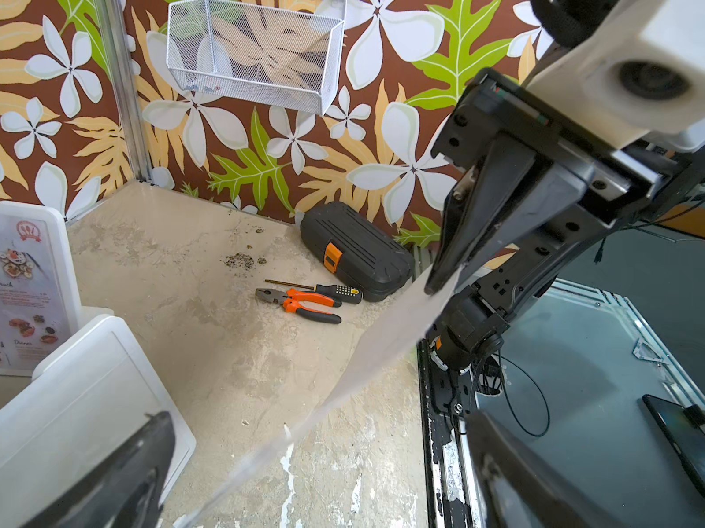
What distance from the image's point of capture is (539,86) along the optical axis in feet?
0.50

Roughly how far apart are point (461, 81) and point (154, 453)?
2.132 feet

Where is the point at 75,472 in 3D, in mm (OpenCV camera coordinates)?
(-214, 151, 209)

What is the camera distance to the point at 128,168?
27.28 inches

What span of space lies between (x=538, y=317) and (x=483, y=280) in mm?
345

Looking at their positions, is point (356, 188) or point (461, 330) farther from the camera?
point (356, 188)

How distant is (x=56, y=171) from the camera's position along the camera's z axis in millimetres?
512

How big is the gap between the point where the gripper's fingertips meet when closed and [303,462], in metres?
0.34

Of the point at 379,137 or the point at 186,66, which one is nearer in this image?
the point at 186,66

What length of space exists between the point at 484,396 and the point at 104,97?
92.4cm

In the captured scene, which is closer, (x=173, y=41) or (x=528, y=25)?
(x=173, y=41)

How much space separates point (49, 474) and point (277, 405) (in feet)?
0.84

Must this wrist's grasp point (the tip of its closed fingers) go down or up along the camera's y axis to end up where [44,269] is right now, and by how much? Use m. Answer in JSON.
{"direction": "up", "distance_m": 0.044}

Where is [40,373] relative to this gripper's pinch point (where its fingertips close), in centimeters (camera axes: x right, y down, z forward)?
(-19.9, 1.9, 8.3)

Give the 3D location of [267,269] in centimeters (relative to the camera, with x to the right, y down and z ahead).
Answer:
(-17.7, 1.0, 59.3)

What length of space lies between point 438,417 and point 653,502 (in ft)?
1.06

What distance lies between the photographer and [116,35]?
1.789ft

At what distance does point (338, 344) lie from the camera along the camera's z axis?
51.7cm

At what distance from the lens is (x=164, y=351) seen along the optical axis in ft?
1.38

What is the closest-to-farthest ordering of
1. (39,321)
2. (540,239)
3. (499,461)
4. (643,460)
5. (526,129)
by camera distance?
(499,461) < (526,129) < (540,239) < (39,321) < (643,460)

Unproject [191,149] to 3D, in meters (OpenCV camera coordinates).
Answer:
(-0.402, -0.268, 0.697)

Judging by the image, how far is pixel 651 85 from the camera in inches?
3.99

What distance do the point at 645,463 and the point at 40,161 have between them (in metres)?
1.13

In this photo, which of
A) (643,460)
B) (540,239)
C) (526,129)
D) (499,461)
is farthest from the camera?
(643,460)

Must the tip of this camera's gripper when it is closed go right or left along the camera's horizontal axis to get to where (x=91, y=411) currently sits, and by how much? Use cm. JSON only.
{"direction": "left", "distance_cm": 19.6}

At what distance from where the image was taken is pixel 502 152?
0.15 m

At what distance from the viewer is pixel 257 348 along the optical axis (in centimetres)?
46.8
